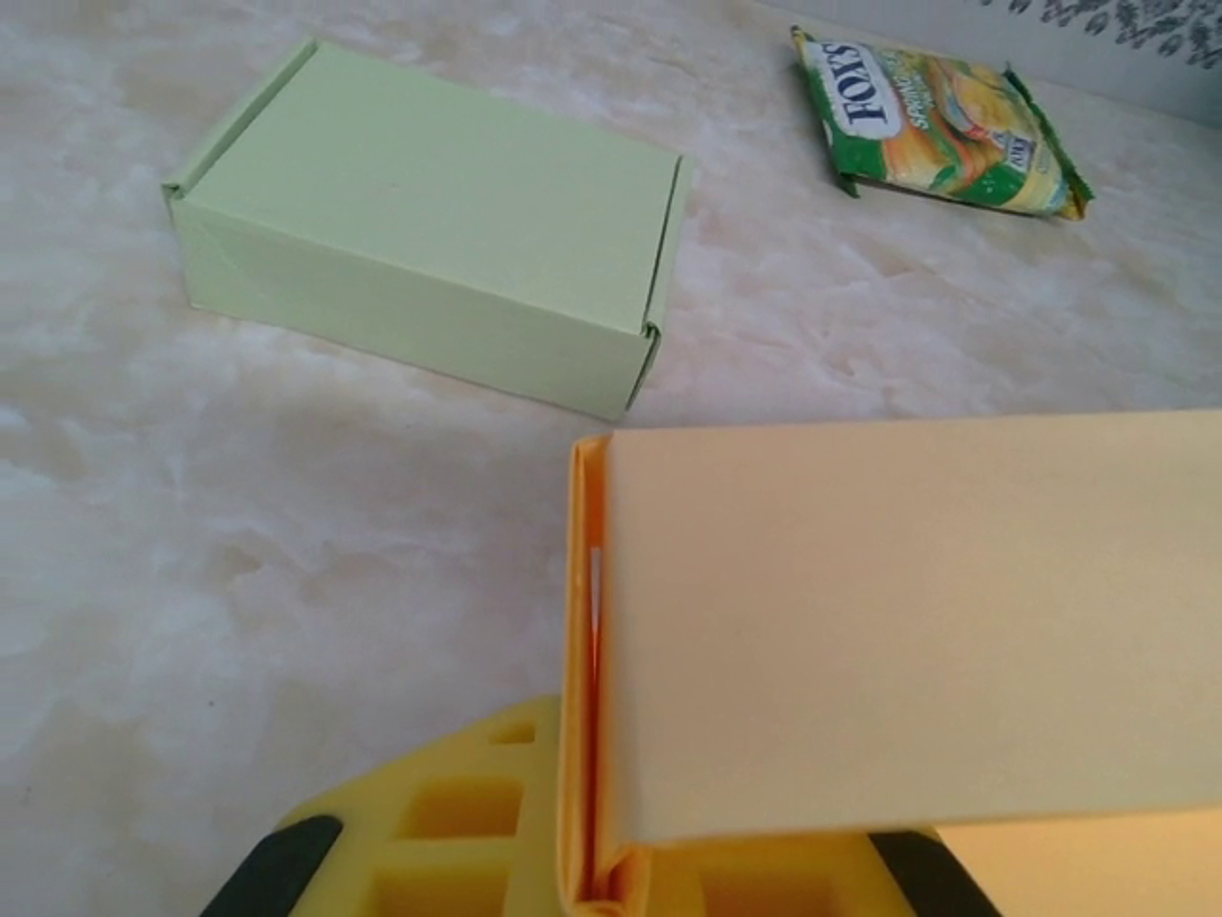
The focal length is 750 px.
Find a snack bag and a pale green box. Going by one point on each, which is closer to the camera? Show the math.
Snack bag: pixel (919, 123), depth ≈ 38.5 cm
Pale green box: pixel (384, 209), depth ≈ 23.1 cm
Compare the depths: 23.1 < 38.5
Closer to the camera: pale green box
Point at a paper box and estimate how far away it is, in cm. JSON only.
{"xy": [944, 629], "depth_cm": 6.0}
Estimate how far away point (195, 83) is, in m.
0.309
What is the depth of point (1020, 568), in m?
0.064
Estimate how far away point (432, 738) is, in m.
0.186
